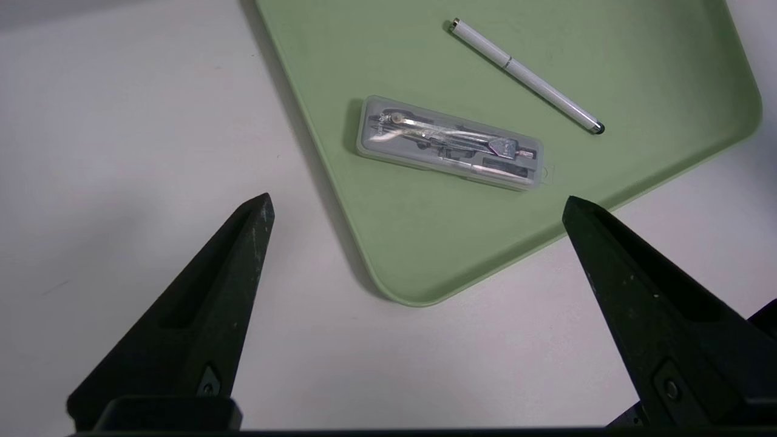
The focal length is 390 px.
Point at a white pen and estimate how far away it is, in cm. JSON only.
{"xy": [462, 31], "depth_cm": 26.1}
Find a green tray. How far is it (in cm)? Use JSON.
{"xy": [643, 59], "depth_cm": 31.7}
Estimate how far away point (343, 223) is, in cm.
23.7
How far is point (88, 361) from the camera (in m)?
0.193
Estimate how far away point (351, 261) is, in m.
0.236
